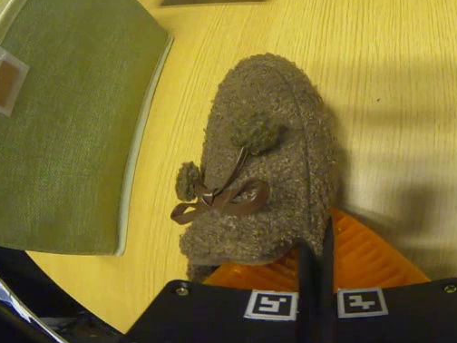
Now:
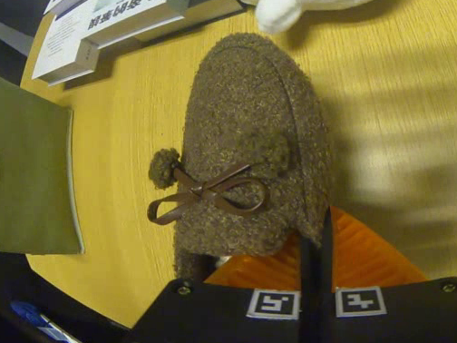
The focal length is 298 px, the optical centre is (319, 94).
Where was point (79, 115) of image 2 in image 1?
[182, 47]
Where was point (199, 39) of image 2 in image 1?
out of view
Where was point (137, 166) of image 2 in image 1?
hidden
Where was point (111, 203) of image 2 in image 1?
hidden
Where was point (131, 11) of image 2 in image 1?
out of view
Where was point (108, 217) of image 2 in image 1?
hidden
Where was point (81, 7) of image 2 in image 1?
out of view
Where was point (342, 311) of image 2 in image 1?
on the gripper
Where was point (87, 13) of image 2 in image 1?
out of view
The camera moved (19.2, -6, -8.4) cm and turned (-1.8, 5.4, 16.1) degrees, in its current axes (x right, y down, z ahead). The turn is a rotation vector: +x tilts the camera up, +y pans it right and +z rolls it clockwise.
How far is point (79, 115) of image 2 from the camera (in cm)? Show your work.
Same point in image 1: (182, 47)
Lens distortion: too large to triangulate
Depth by eye ≈ 35.3 cm
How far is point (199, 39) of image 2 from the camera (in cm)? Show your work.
Same point in image 1: out of view, so can't triangulate
Depth by eye ≈ 32.5 cm
